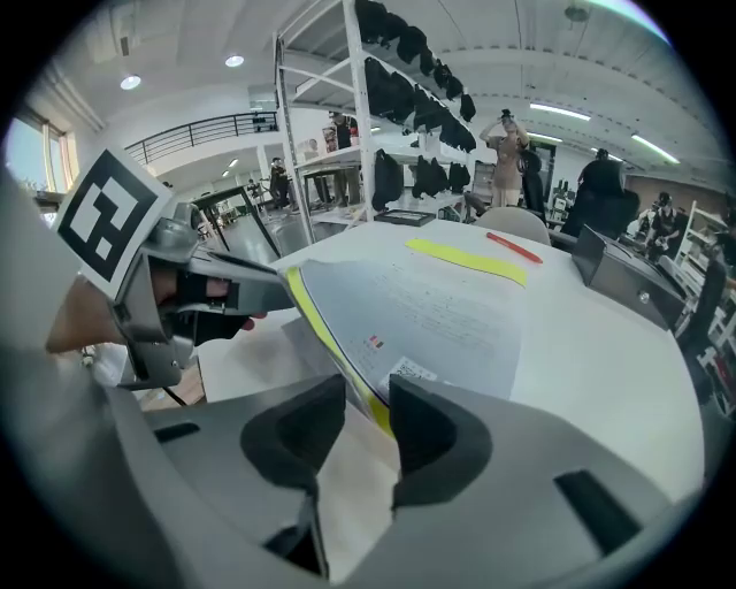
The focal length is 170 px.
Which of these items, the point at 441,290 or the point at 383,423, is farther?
the point at 441,290

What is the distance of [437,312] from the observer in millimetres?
164

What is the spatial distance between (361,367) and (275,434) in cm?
7.8

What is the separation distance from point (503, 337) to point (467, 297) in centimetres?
6.0

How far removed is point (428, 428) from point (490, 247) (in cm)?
34.2

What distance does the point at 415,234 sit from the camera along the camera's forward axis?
1.240 feet

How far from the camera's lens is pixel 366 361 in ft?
0.410

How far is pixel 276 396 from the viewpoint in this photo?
0.069 m

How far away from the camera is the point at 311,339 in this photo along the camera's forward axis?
0.165m

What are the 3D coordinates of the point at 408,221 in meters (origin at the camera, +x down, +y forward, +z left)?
(-0.186, 0.432, -0.108)

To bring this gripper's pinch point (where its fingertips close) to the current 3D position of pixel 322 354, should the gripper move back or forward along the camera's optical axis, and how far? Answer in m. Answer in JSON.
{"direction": "forward", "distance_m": 0.044}

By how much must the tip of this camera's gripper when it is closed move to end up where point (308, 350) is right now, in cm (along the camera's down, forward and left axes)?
(0.3, 5.0, 4.9)

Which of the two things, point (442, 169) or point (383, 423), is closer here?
point (383, 423)

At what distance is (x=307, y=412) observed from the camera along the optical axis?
68 millimetres

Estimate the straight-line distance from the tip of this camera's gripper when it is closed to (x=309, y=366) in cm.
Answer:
5.7

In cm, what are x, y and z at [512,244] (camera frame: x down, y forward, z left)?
(-9.6, 28.4, -29.1)

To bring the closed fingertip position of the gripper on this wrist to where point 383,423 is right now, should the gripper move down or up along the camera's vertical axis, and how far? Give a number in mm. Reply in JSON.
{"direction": "down", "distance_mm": 30}

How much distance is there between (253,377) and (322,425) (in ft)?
0.323

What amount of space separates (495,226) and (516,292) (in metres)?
0.547

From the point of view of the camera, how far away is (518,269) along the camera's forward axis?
203 millimetres

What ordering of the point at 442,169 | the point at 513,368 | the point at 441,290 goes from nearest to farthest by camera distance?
the point at 513,368
the point at 441,290
the point at 442,169

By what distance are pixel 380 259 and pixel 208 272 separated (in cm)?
24.0

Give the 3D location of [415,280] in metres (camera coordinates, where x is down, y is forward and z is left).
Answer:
(-0.015, 0.212, -0.060)

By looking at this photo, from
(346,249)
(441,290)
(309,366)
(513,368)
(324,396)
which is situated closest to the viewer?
(324,396)

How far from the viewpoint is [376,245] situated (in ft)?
1.116

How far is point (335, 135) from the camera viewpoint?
29.40 inches

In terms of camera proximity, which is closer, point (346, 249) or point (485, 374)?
point (485, 374)
